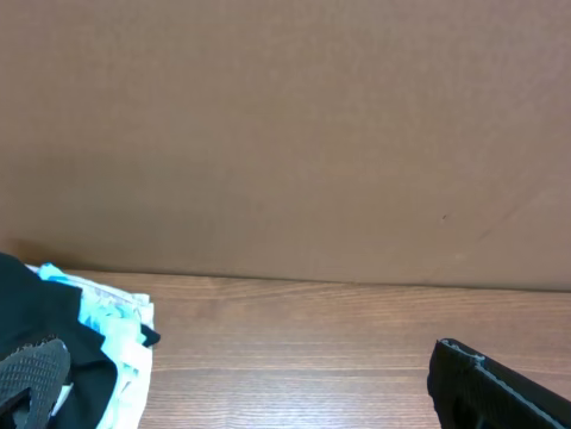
Operator: Find the depth of the black cloth at pixel (4,305). (Unit: cm)
Robot: 44.0
Operator: left or right of the jaws: the black cloth at pixel (4,305)
Robot: left
